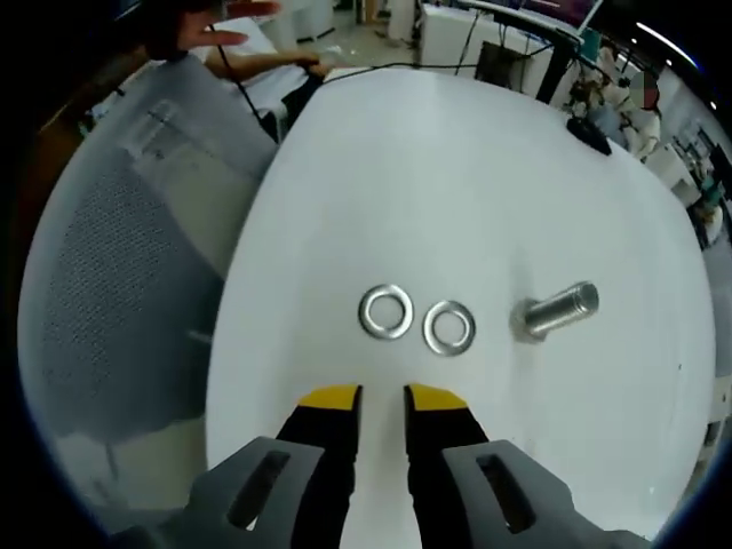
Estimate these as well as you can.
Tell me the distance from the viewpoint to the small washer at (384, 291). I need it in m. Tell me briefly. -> Looking through the camera, the small washer at (384, 291) is about 0.156 m away.
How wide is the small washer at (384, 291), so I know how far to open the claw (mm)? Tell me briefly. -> From the image, the width of the small washer at (384, 291) is estimated at 35 mm.
